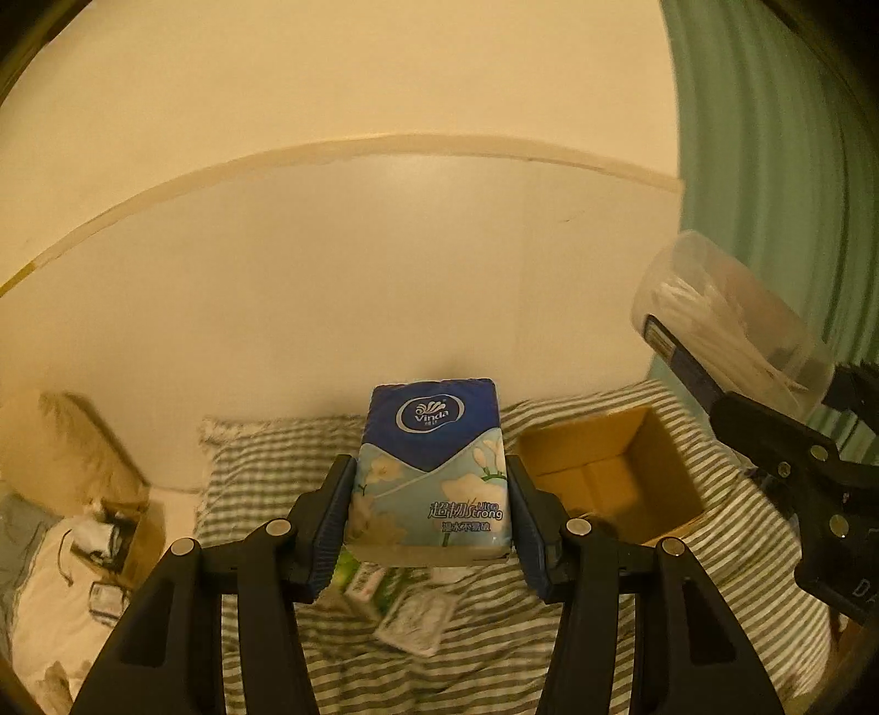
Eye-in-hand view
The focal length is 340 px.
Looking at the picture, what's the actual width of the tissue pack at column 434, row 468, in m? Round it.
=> 0.04 meters
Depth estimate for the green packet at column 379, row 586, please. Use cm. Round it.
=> 29 centimeters
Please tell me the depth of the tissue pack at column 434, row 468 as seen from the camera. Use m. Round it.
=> 0.10 meters
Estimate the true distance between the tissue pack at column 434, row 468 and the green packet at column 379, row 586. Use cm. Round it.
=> 28 centimeters
